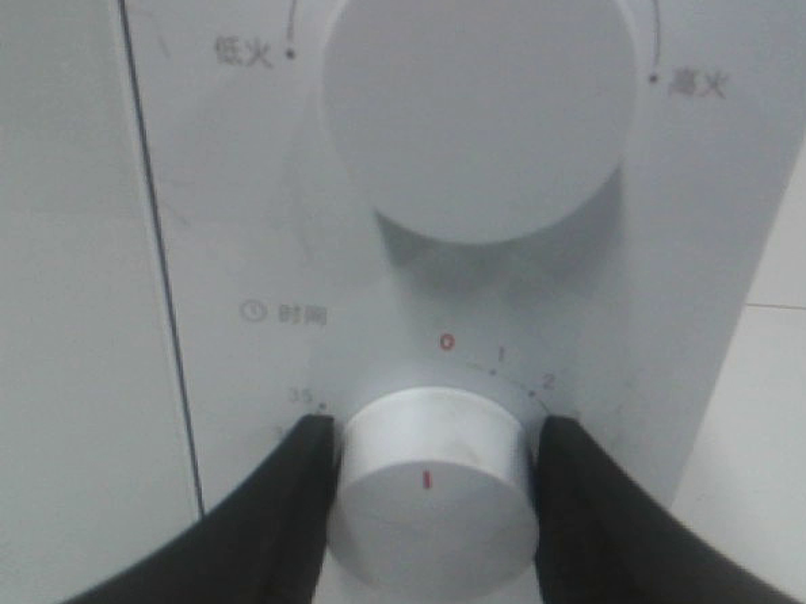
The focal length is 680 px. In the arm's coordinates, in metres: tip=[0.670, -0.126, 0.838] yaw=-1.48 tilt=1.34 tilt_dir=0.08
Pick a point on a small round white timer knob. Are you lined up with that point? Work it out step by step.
Small round white timer knob: pixel (427, 497)
Spot straight below the gripper: (462, 517)
Error right in the image ≈ -0.006 m
Error up in the image ≈ -0.003 m
Image right, in the arm's axes = (cos(yaw), sin(yaw)) = (cos(-1.48), sin(-1.48)) = (0.091, -0.996)
Image up, in the arm's axes = (-sin(yaw), cos(yaw)) = (0.996, 0.091)
Move = error right × image right + error up × image up = -0.006 × (0.091, -0.996) + (-0.003) × (0.996, 0.091) = (-0.004, 0.006) m
Goal = tip + move = (0.670, -0.126) + (-0.004, 0.006) = (0.666, -0.120) m
Length of the move = √((-0.004)² + 0.006²) = 0.007 m
Lined up (within 0.02 m)? 0.007 < 0.02, so yes
